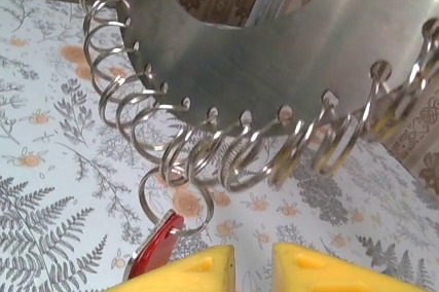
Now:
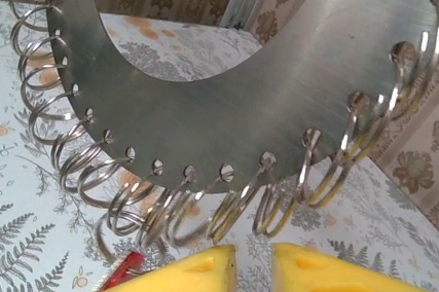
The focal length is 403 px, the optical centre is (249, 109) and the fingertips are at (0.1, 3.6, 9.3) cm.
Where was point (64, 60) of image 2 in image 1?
[127, 20]
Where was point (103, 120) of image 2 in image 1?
[161, 74]
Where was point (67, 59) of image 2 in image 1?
[130, 19]
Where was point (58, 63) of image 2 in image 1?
[121, 22]
